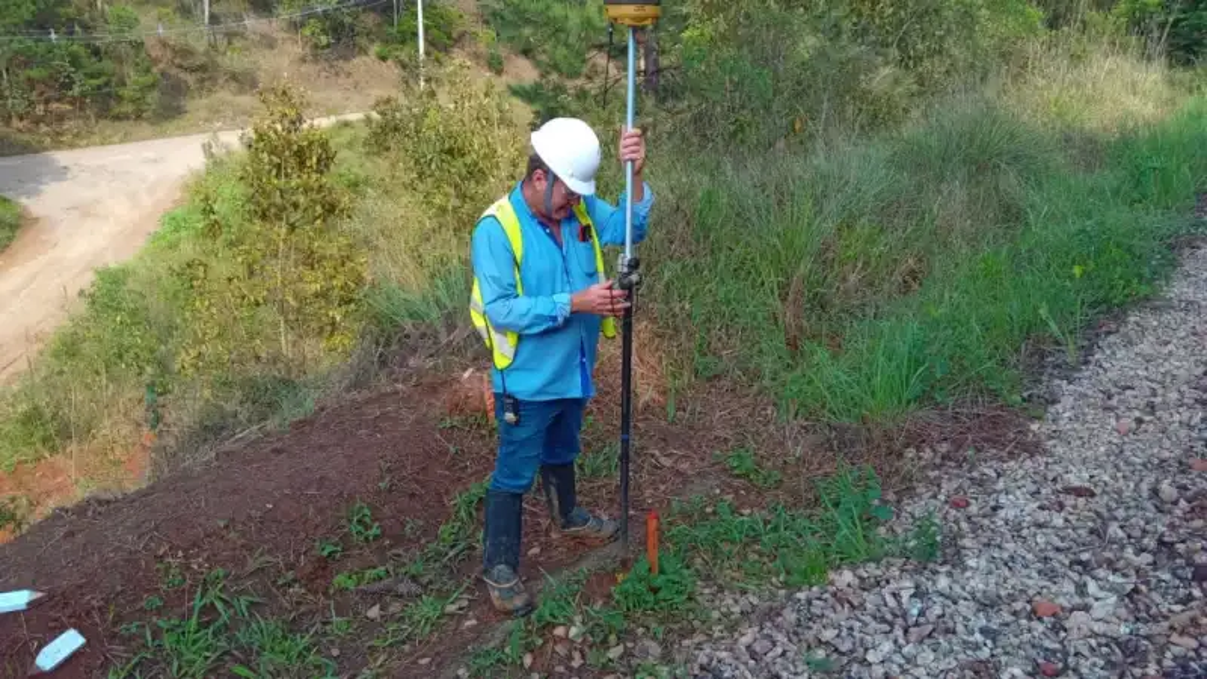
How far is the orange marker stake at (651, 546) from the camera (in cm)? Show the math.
Edges: (652, 509), (652, 574)
True span ≈ 25.0 cm
Span in pixels = 574 − 509 = 65 px
Focal length ≈ 950 px
Depth = focal length × true span / span in pixels = 950 × 25.0 / 65 = 365.4 cm
